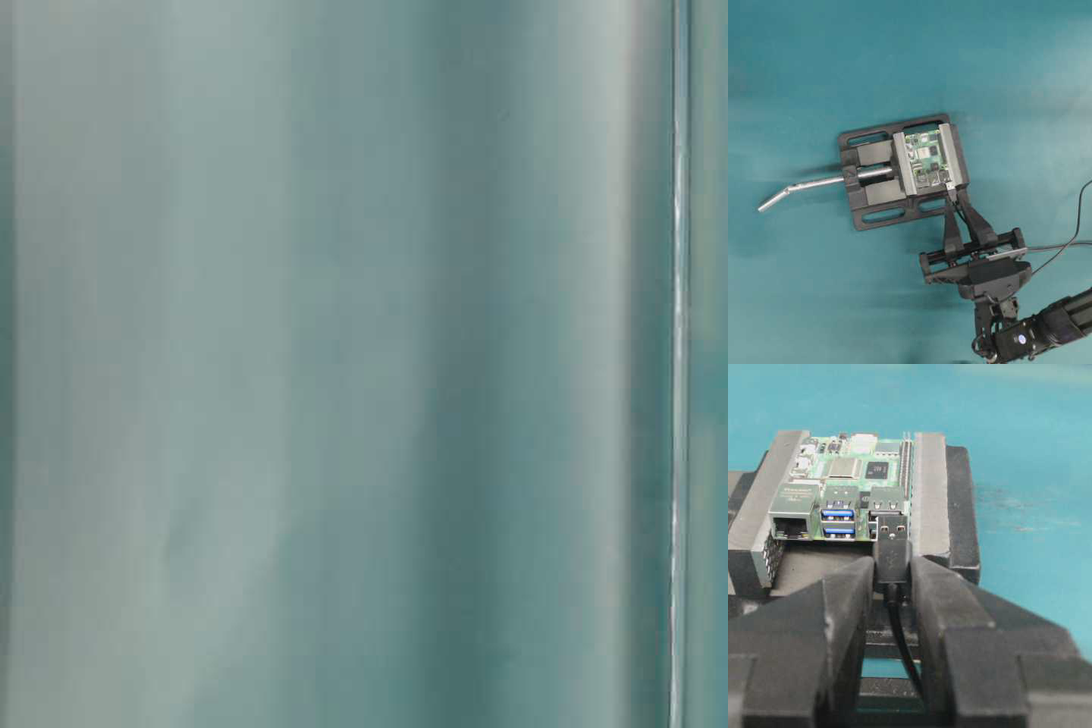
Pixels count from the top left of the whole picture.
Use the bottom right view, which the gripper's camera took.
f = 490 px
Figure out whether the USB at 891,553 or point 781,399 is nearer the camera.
The USB at 891,553.
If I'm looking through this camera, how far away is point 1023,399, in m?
0.448 m.
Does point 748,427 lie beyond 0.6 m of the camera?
No.
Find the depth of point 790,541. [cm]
23.9 cm.
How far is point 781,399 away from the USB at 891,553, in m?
0.325 m.
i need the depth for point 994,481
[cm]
34.4 cm.
